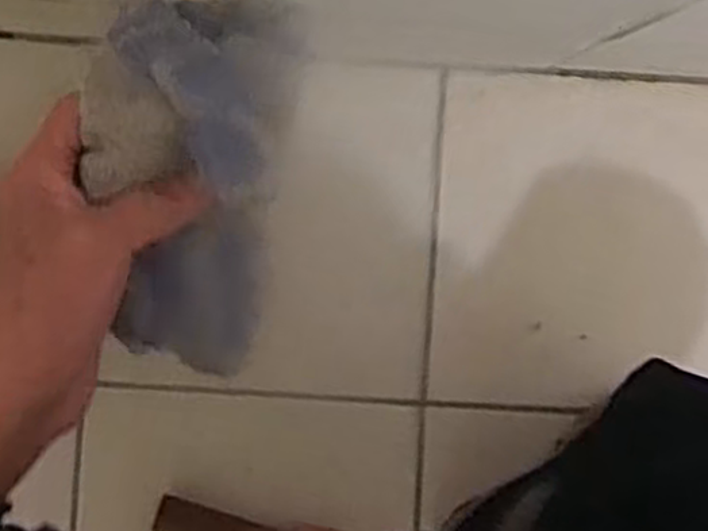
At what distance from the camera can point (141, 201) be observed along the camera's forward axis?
39.2 cm

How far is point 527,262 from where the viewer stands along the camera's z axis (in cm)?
91.4

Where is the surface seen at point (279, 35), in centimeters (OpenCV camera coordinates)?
(-3.2, -10.0, 42.4)

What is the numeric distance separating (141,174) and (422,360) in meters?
0.554

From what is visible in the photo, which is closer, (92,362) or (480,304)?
(92,362)

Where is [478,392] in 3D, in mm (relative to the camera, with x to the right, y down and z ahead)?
(111, 113, 919)

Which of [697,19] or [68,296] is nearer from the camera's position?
[68,296]

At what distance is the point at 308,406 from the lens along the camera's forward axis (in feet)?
2.983

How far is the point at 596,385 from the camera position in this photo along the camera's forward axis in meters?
0.922

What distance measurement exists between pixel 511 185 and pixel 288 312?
229 mm

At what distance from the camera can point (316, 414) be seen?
911mm

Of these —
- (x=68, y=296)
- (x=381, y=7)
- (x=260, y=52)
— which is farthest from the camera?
(x=381, y=7)

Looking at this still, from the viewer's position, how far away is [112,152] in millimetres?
387

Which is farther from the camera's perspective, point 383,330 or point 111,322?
point 383,330

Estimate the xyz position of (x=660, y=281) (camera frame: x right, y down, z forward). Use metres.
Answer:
(0.271, 0.013, 0.918)

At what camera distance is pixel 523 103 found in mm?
885

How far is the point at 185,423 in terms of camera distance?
88.8 centimetres

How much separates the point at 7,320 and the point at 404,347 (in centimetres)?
56.5

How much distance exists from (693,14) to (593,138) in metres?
0.136

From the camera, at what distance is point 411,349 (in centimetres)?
90.8

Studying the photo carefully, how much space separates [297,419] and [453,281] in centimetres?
18.6

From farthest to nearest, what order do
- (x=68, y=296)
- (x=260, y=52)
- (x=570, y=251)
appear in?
1. (x=570, y=251)
2. (x=260, y=52)
3. (x=68, y=296)

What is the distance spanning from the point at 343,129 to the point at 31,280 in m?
0.511
